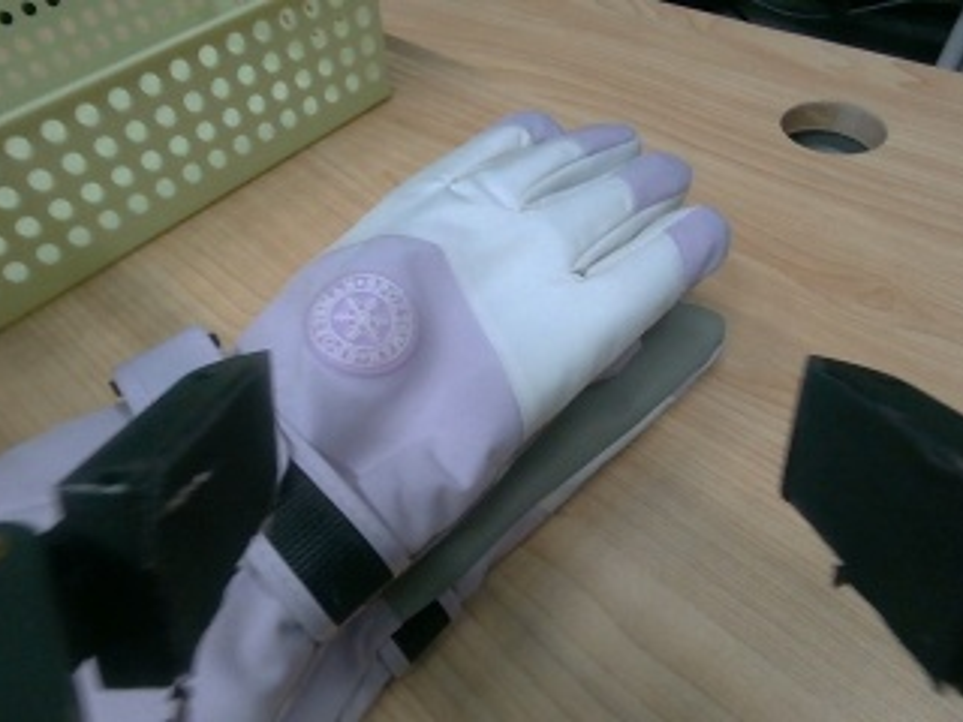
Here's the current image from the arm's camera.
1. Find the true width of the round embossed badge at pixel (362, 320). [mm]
The true width of the round embossed badge at pixel (362, 320) is 28 millimeters.
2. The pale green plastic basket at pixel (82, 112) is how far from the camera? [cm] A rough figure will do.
Measured from the camera, the pale green plastic basket at pixel (82, 112) is 27 centimeters away.
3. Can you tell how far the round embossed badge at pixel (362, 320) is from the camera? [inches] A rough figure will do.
The round embossed badge at pixel (362, 320) sits 7 inches from the camera.
